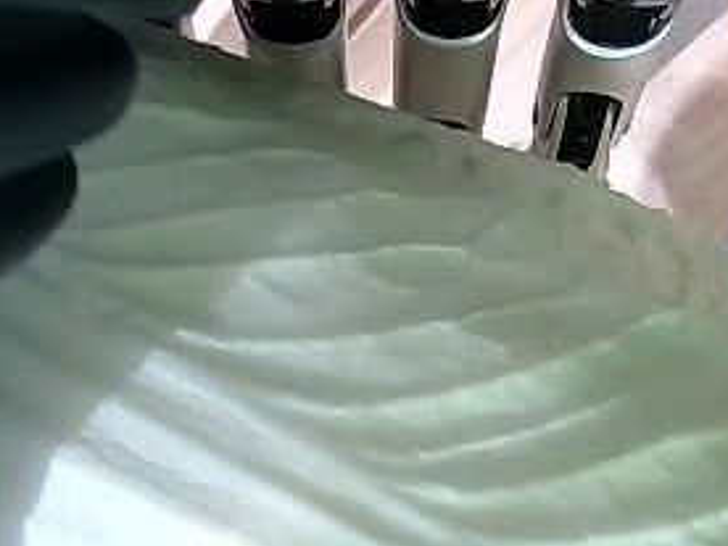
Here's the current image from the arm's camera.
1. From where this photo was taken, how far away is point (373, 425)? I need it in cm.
It's roughly 9.5cm from the lens.
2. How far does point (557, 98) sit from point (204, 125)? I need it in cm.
Roughly 6.8cm.
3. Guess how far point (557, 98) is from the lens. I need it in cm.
Point (557, 98) sits about 14.4cm away.
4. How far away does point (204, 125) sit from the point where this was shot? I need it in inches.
Somewhere near 3.9in.
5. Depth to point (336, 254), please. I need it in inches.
3.8in from the camera.
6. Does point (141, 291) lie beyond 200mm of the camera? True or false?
false
